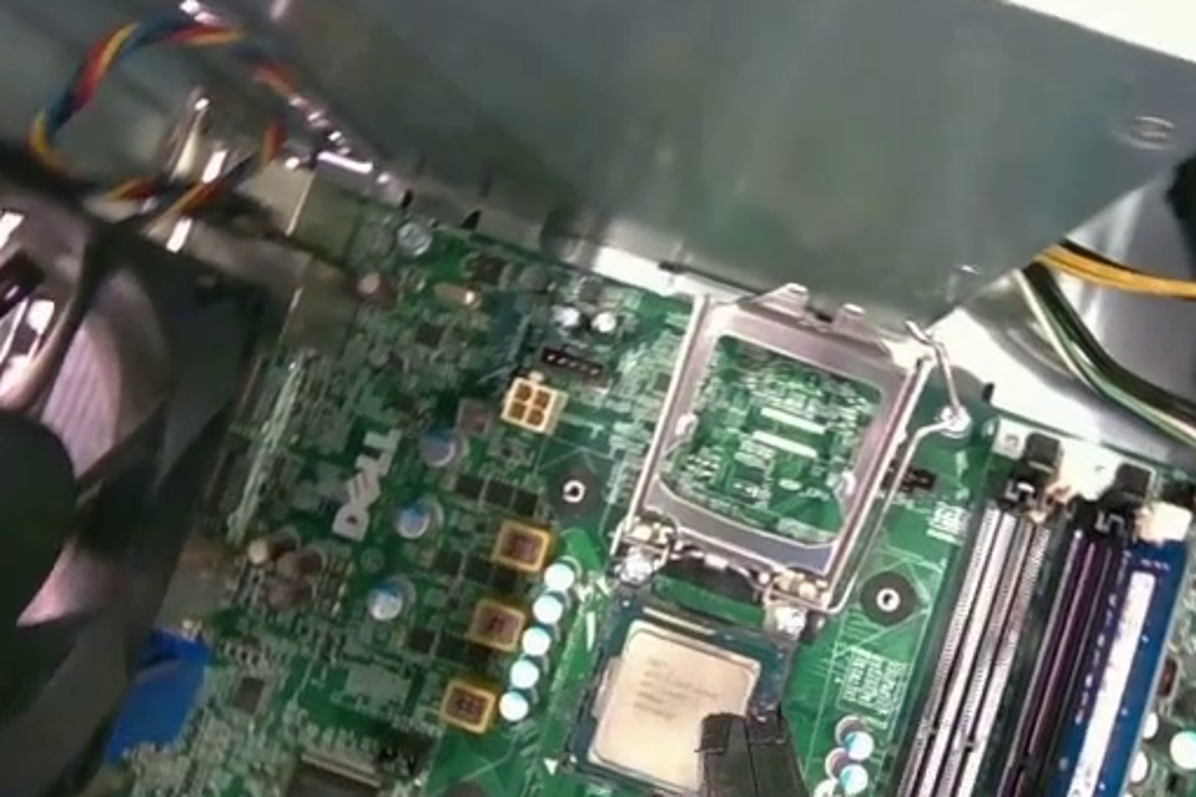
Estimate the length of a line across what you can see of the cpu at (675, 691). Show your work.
True size ≈ 3.2 cm
Edges: (644, 777), (694, 640)
Apparent size = √((694 − 644)² + (777 − 640)²) = 146 px
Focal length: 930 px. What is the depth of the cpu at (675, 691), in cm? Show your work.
Distance = focal length × true size ÷ apparent size = 930 × 3.2 ÷ 146 = 20.4 cm
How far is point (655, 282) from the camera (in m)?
0.227
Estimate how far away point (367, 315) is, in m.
0.220
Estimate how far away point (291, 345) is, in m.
0.198
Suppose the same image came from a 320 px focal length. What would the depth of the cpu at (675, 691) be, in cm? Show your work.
Distance = focal length × true size ÷ apparent size = 320 × 3.2 ÷ 146 = 7.0 cm
